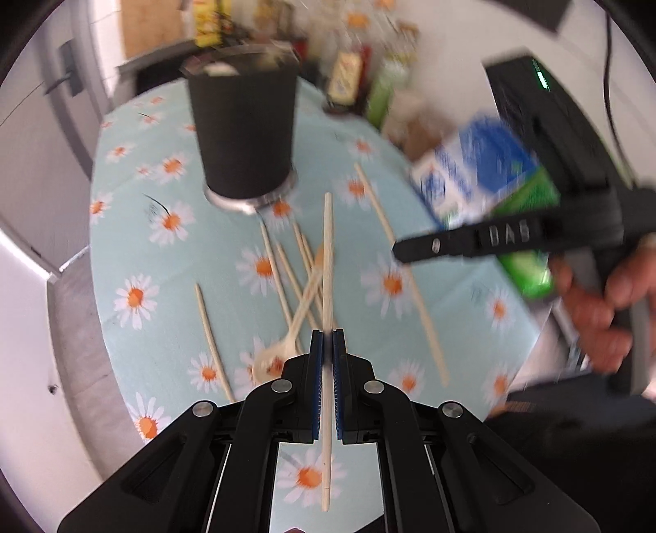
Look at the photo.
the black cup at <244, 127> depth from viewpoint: 18.4 centimetres
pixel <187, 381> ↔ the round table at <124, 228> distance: 21.0 centimetres
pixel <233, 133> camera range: 18.9 centimetres
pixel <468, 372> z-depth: 23.6 centimetres
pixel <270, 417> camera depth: 6.4 centimetres
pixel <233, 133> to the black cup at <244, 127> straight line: 1.3 centimetres
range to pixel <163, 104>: 37.0 centimetres
